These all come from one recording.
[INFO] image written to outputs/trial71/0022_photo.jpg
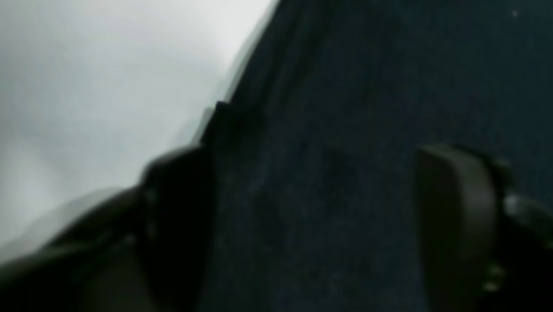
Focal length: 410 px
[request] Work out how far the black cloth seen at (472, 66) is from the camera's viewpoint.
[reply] 0.230 meters
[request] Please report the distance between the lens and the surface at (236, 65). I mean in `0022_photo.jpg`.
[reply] 0.192 meters
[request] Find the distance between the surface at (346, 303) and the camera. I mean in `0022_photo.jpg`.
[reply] 0.184 meters
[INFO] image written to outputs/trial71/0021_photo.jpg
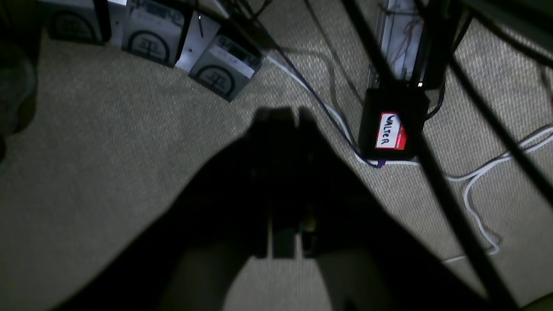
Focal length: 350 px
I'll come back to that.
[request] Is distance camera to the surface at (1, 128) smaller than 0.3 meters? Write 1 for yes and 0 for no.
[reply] 0
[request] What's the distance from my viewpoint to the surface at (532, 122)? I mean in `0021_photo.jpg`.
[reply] 0.642 meters
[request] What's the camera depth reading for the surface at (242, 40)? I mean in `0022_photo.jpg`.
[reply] 0.195 meters
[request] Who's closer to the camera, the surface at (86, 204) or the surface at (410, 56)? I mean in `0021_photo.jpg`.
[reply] the surface at (410, 56)
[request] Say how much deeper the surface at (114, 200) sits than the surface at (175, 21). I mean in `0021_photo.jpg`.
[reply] 0.249 meters
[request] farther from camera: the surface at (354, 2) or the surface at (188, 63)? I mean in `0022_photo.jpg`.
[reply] the surface at (354, 2)
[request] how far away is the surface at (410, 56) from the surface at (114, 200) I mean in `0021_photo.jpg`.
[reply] 0.636 meters
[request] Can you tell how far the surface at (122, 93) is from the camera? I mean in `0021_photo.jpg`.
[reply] 0.596 meters
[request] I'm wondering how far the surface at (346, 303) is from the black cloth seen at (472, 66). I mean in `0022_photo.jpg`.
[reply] 0.151 meters
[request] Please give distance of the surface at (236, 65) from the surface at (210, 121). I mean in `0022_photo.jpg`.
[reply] 0.029 meters
